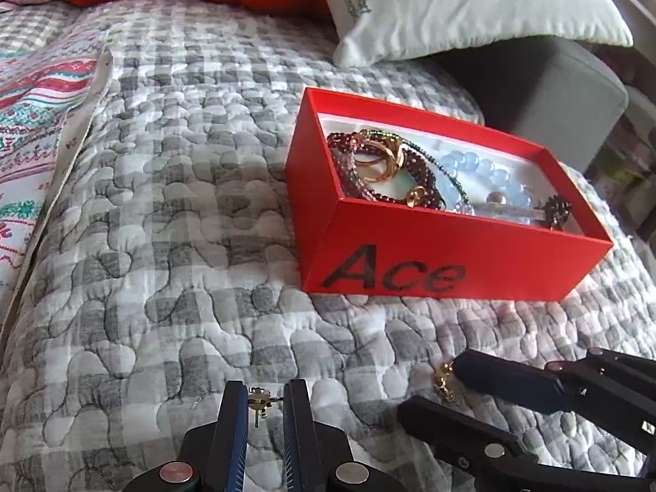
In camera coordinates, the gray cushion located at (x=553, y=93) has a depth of 355 millimetres.
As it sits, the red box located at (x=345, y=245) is 55 millimetres tall.
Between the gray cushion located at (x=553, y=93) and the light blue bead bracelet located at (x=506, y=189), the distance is 285 millimetres.
